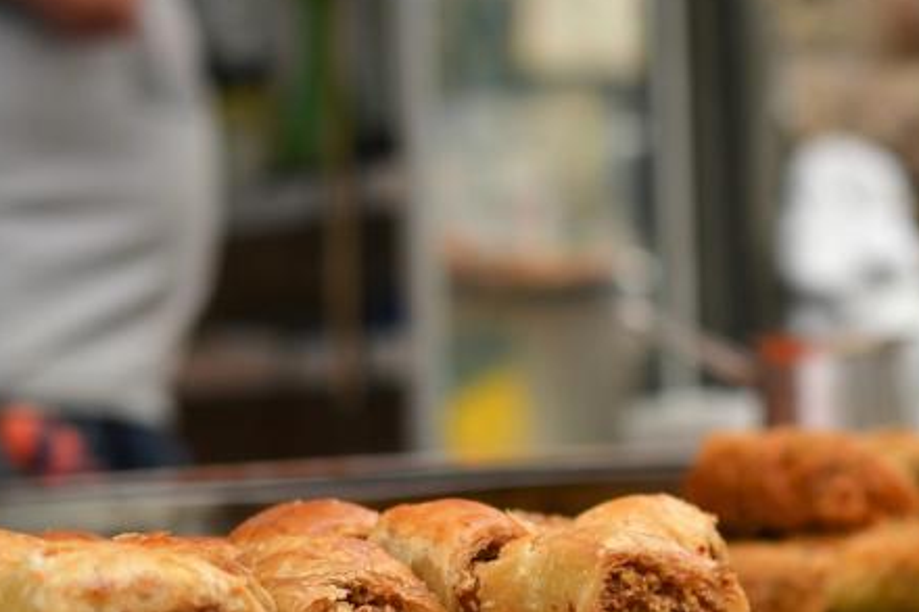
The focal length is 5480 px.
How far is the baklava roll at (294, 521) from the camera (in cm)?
116.3
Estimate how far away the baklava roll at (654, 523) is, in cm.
114.1
